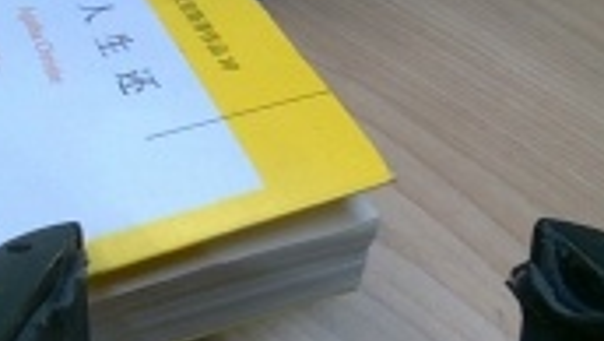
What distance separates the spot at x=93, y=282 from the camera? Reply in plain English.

In this image, the depth of the spot at x=93, y=282 is roughly 10.9 cm.

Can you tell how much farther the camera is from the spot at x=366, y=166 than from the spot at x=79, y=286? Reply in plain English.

In this image, the spot at x=366, y=166 is behind the spot at x=79, y=286 by roughly 4.8 cm.

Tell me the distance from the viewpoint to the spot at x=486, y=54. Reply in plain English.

The estimated depth of the spot at x=486, y=54 from the camera is 25.0 cm.

